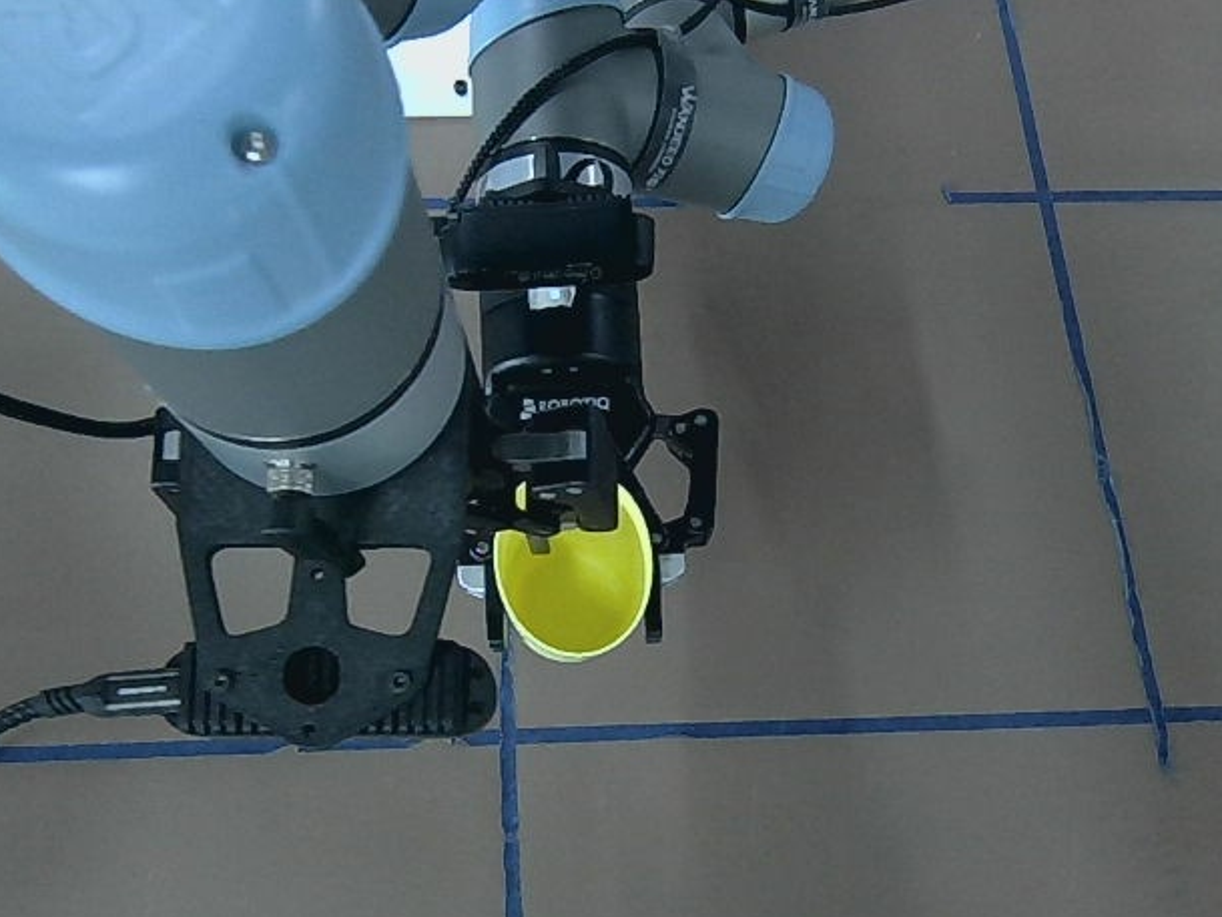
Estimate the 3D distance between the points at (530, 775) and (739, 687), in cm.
14.0
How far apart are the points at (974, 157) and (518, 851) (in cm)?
61.4
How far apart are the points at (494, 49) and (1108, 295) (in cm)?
53.6
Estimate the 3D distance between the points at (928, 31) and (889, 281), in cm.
24.3
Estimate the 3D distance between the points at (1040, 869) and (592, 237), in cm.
45.8
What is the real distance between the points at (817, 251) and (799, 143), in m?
0.29
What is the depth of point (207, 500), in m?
0.38
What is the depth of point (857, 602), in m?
0.88
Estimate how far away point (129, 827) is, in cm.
80.6
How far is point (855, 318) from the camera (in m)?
0.97
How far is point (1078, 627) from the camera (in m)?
0.88
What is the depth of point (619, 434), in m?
0.63
